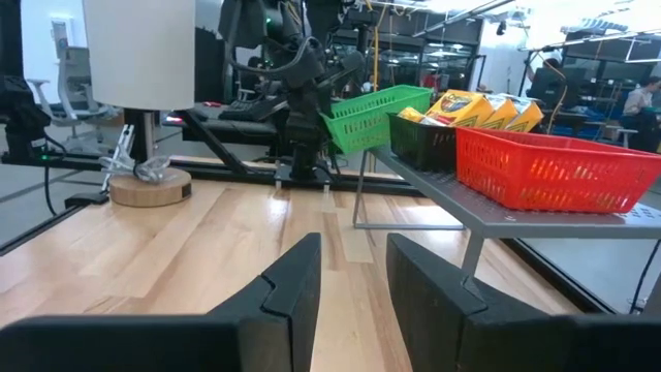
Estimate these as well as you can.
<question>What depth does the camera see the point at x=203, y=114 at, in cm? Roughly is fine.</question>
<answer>110</answer>
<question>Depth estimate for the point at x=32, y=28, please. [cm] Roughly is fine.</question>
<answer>316</answer>
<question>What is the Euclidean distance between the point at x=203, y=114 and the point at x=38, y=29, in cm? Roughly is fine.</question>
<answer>339</answer>
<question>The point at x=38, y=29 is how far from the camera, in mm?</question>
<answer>3177</answer>
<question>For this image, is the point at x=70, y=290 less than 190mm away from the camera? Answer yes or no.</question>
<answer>No</answer>
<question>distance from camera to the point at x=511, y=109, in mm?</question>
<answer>386</answer>
